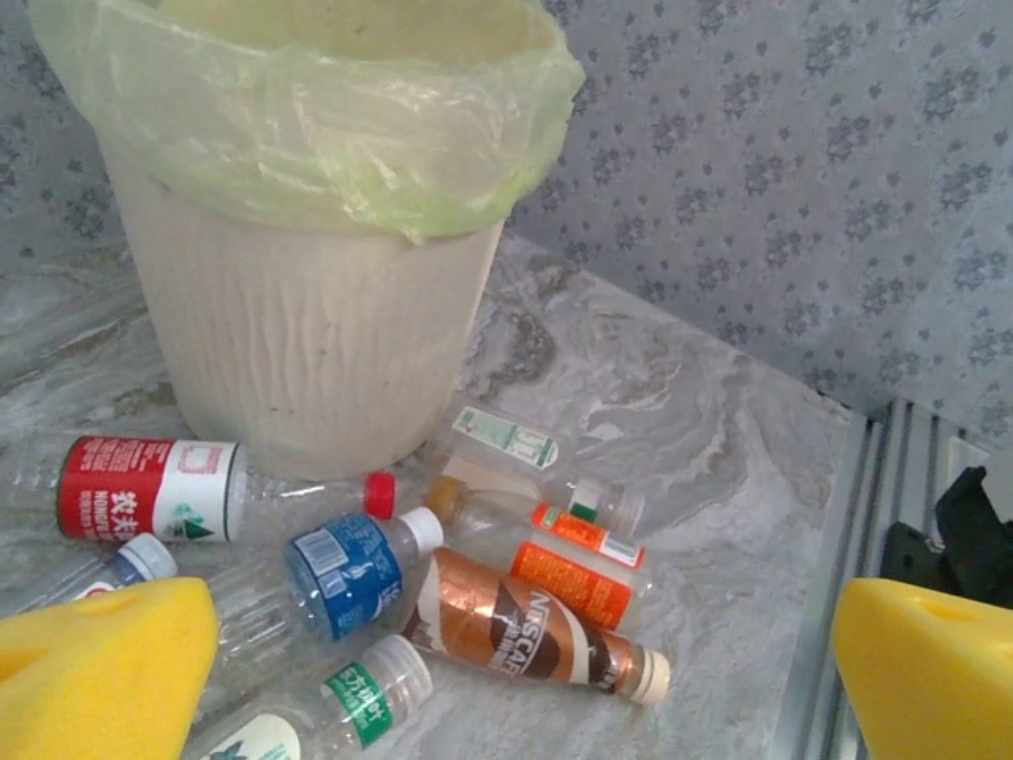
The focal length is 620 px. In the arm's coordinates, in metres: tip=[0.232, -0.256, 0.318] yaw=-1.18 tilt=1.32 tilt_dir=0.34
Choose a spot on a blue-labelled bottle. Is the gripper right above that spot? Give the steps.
Blue-labelled bottle: pixel (341, 556)
Spot straight below the gripper: below the picture
Error right in the picture: about -0.057 m
Error up in the picture: about 0.153 m
Picture right, in the arm's axes = (cos(yaw), sin(yaw)) = (cos(-1.18), sin(-1.18)) = (0.381, -0.925)
Picture up, in the arm's axes = (-sin(yaw), cos(yaw)) = (0.925, 0.381)
Move = error right * picture right + error up * picture up = -0.057 * (0.381, -0.925) + 0.153 * (0.925, 0.381) = (0.120, 0.111) m
New position = tip + move = (0.232, -0.256) + (0.120, 0.111) = (0.352, -0.145) m
Length of the move = sqrt(0.120^2 + 0.111^2) = 0.163 m
Lined up (within 0.02 m)? 0.163 >= 0.02, so no
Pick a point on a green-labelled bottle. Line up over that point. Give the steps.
Green-labelled bottle: pixel (369, 699)
Spot straight below the gripper: below the picture
Error right in the picture: about -0.027 m
Error up in the picture: about 0.086 m
Picture right, in the arm's axes = (cos(yaw), sin(yaw)) = (cos(-1.18), sin(-1.18)) = (0.381, -0.925)
Picture up, in the arm's axes = (-sin(yaw), cos(yaw)) = (0.925, 0.381)
Move = error right * picture right + error up * picture up = -0.027 * (0.381, -0.925) + 0.086 * (0.925, 0.381) = (0.069, 0.058) m
New position = tip + move = (0.232, -0.256) + (0.069, 0.058) = (0.301, -0.198) m
Length of the move = sqrt(0.069^2 + 0.058^2) = 0.090 m
Already lined up (within 0.02 m)? 0.090 >= 0.02, so no
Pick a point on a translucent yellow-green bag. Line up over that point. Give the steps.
Translucent yellow-green bag: pixel (380, 159)
Spot straight below the gripper: below the picture
Error right in the picture: about -0.058 m
Error up in the picture: about 0.219 m
Picture right, in the arm's axes = (cos(yaw), sin(yaw)) = (cos(-1.18), sin(-1.18)) = (0.381, -0.925)
Picture up, in the arm's axes = (-sin(yaw), cos(yaw)) = (0.925, 0.381)
Move = error right * picture right + error up * picture up = -0.058 * (0.381, -0.925) + 0.219 * (0.925, 0.381) = (0.180, 0.137) m
New position = tip + move = (0.232, -0.256) + (0.180, 0.137) = (0.412, -0.119) m
Length of the move = sqrt(0.180^2 + 0.137^2) = 0.226 m
Already lined up (within 0.02 m)? 0.226 >= 0.02, so no
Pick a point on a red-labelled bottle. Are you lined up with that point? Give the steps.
Red-labelled bottle: pixel (151, 488)
Spot straight below the gripper: below the picture
Error right in the picture: about -0.172 m
Error up in the picture: about 0.182 m
Picture right, in the arm's axes = (cos(yaw), sin(yaw)) = (cos(-1.18), sin(-1.18)) = (0.381, -0.925)
Picture up, in the arm's axes = (-sin(yaw), cos(yaw)) = (0.925, 0.381)
Move = error right * picture right + error up * picture up = -0.172 * (0.381, -0.925) + 0.182 * (0.925, 0.381) = (0.103, 0.228) m
New position = tip + move = (0.232, -0.256) + (0.103, 0.228) = (0.335, -0.028) m
Length of the move = sqrt(0.103^2 + 0.228^2) = 0.250 m
Lined up (within 0.02 m)? 0.250 >= 0.02, so no
